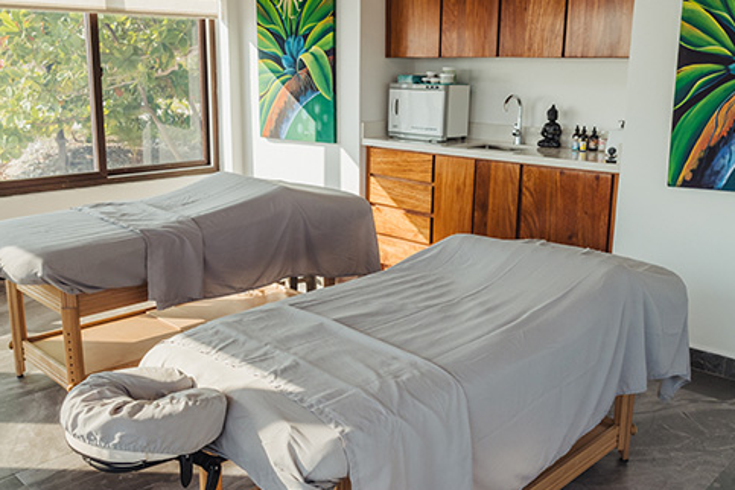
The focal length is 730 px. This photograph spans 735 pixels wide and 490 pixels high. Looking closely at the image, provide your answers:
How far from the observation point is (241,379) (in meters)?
1.84

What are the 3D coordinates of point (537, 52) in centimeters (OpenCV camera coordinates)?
(96, -108, 408)

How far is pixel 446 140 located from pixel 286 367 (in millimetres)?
2997

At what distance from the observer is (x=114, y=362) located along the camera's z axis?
3308mm

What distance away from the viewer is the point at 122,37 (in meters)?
5.02

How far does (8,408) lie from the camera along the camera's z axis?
304 cm

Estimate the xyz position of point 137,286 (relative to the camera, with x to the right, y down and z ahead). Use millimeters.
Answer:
(-1005, 182, 3189)

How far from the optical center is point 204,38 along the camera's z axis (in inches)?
217

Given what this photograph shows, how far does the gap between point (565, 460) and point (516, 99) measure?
9.00 ft

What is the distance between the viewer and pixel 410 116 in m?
4.71

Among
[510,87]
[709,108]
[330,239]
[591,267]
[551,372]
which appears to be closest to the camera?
[551,372]

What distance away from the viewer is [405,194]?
15.3 ft

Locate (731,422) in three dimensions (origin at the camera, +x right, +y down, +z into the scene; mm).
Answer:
(1471, 716, 2963)

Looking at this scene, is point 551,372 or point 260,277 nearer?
point 551,372

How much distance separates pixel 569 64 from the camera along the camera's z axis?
4261mm

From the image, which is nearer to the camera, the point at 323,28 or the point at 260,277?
the point at 260,277

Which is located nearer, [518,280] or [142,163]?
[518,280]

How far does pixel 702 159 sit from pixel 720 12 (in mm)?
633

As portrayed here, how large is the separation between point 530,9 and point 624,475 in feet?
8.52

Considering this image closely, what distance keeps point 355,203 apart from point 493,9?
4.69ft

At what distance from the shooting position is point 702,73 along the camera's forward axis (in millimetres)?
3226

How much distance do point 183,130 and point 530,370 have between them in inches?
165

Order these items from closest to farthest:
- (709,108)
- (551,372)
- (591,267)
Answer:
(551,372) < (591,267) < (709,108)
